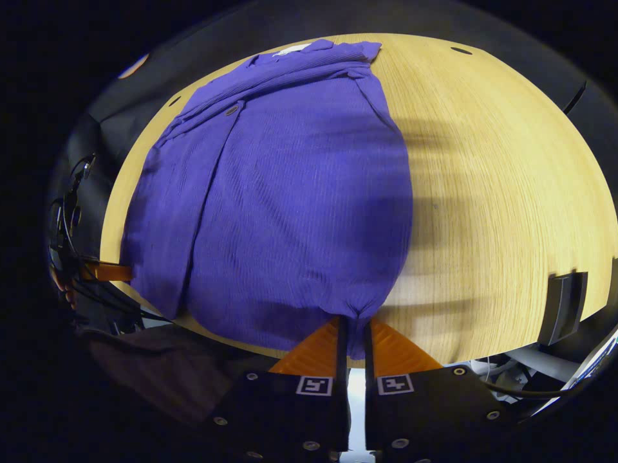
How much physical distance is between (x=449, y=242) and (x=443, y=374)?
0.342 feet

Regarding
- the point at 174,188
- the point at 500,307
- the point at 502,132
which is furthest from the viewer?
the point at 174,188

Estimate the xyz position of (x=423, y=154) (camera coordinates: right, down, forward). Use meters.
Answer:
(0.092, -0.075, 0.141)

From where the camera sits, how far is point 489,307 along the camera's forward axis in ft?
0.327

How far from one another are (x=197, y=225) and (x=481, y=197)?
257mm

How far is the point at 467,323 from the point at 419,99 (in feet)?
0.818

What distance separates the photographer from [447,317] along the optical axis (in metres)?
0.111

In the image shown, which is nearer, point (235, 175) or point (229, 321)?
point (229, 321)

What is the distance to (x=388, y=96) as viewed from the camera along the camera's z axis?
16.6cm

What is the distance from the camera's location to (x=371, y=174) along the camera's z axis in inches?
5.75

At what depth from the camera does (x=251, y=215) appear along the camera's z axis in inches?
6.64

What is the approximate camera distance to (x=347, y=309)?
13.2 cm

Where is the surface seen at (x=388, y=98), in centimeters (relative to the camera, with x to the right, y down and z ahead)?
(7.5, -16.4, 16.5)

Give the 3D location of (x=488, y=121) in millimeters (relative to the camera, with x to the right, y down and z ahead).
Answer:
(179, -139, 124)

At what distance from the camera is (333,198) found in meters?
0.150

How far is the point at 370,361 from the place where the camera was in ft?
0.267

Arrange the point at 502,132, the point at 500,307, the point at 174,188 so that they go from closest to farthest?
the point at 500,307, the point at 502,132, the point at 174,188

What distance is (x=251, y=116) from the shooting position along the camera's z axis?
7.87 inches

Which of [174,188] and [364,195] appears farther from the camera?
[174,188]

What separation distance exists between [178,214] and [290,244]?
0.475 feet

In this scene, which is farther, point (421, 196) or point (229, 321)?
point (229, 321)

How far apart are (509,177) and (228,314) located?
288 mm

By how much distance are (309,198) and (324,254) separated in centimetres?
5.0
